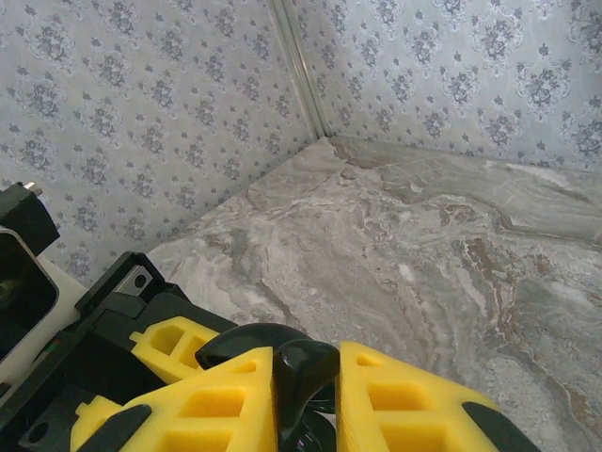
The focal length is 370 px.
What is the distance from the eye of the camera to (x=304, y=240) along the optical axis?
1.793 feet

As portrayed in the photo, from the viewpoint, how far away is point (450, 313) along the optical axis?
36.5 centimetres

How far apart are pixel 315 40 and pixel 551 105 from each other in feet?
1.49

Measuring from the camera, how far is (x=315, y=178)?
2.287ft

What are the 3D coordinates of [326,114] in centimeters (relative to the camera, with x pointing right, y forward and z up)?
(5.5, 84.6, 25.6)

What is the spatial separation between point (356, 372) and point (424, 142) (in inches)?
25.76

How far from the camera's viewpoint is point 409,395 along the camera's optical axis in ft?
0.23

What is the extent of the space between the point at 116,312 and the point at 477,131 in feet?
1.92

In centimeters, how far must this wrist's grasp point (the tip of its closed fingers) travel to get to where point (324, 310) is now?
33.6

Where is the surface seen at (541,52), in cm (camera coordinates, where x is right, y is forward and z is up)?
(28.8, 43.9, 20.9)

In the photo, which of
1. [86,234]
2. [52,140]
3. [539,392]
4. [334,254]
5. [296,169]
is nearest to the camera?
[539,392]

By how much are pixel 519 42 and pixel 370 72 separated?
272mm

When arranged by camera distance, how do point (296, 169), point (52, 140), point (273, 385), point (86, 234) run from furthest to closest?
point (296, 169)
point (86, 234)
point (52, 140)
point (273, 385)

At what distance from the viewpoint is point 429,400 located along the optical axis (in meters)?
0.07

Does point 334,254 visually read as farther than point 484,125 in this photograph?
No

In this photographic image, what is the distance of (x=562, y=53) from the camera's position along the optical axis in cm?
42.3

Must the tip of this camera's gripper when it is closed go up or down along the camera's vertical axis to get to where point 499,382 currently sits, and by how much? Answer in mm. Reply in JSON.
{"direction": "down", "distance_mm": 92}

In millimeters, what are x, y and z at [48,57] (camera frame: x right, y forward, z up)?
(-389, 556, 256)

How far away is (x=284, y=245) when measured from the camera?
21.82 inches

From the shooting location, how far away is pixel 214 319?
0.436ft

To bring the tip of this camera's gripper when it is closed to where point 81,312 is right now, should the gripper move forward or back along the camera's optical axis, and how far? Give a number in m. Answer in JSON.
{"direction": "forward", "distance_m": 0.051}

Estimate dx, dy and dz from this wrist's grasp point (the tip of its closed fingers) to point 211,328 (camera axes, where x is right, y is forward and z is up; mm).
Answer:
(-34, 37, -1)

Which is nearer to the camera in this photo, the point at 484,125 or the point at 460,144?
the point at 484,125

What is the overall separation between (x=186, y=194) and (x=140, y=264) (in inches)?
23.87

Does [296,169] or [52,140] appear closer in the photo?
[52,140]

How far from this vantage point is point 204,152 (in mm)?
741

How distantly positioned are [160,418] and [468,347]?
0.33 m
